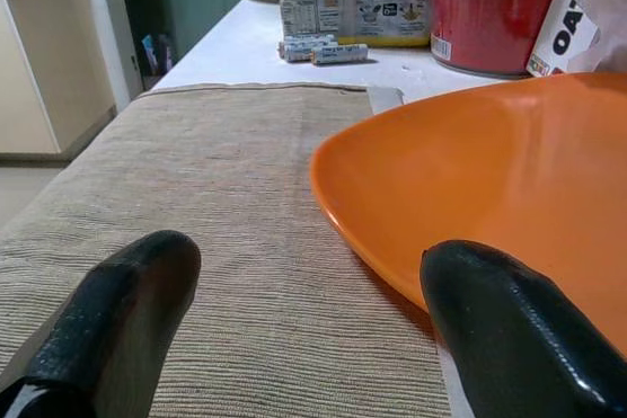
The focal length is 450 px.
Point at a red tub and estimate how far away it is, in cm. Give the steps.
Pixel: (486, 6)
Opposite edges: (431, 9), (547, 9)
Size in pixels = 547 - 431 = 116 px
Actual size: about 8.3 cm
Depth = focal length * actual size / size in pixels = 450 * 8.3 / 116 = 32.2 cm
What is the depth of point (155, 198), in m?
0.21
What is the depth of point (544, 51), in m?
0.29
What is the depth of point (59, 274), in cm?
16.6
